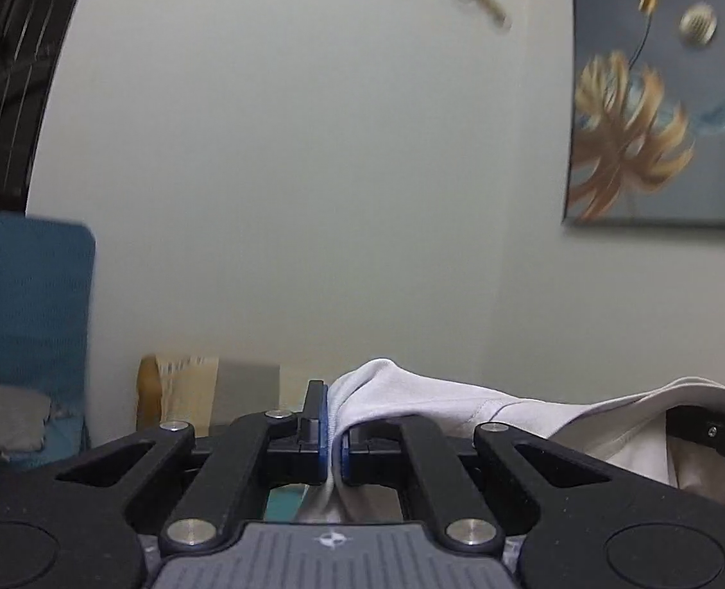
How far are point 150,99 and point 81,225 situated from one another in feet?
1.41

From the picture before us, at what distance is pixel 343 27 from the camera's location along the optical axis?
1.38 m

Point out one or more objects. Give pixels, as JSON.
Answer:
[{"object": "white garment", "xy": [464, 412]}]

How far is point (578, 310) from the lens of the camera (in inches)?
51.37

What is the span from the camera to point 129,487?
0.07 m

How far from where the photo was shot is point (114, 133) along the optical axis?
1227mm

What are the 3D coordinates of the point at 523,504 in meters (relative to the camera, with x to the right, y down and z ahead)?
(0.027, 0.035, 0.072)

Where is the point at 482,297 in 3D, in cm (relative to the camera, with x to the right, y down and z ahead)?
(42.8, 1.2, 167.7)

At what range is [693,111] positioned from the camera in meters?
0.89

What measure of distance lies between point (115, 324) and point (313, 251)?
65.2 cm

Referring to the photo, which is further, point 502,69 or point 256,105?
point 502,69

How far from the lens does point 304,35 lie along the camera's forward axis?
1.35m

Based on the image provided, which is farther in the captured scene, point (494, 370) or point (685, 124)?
point (494, 370)

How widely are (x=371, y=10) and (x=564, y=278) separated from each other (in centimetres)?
107.3

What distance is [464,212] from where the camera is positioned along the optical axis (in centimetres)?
160.7

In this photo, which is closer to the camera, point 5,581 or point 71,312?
point 5,581

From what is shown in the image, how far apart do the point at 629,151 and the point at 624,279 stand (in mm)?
346

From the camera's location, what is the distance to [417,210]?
5.092 feet
